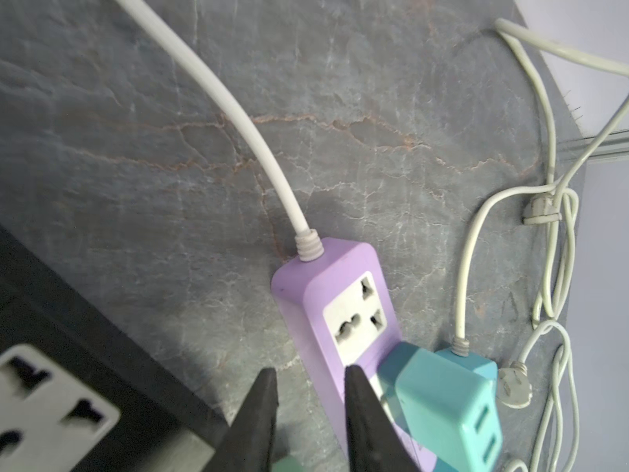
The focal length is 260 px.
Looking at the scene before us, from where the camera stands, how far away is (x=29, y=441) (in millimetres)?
68

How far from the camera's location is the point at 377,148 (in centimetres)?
17.8

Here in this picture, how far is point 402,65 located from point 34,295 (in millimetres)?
223

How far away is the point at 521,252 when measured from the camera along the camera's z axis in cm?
32.6

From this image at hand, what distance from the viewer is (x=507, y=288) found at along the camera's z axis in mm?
308

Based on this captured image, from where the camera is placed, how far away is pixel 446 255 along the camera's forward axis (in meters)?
0.233

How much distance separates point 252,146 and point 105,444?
0.109 m

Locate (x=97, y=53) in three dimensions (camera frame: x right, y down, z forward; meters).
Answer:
(-0.080, -0.063, 0.094)

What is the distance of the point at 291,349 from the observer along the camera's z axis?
14.8 centimetres

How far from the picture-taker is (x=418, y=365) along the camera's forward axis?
13.2cm

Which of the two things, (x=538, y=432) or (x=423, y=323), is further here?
(x=538, y=432)

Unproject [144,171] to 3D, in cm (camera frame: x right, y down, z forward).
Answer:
(-6.9, -2.4, 10.4)

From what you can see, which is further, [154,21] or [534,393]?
[534,393]

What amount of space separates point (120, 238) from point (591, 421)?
70.0cm

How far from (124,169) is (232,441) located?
0.316 feet

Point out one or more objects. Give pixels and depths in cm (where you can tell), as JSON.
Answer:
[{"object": "black socket strip", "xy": [17, 400], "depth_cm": 6.6}, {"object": "green plug", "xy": [288, 463]}, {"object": "teal plug", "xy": [443, 392], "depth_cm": 11.7}]

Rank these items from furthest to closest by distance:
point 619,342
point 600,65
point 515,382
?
point 619,342
point 515,382
point 600,65

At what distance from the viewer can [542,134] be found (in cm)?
34.8
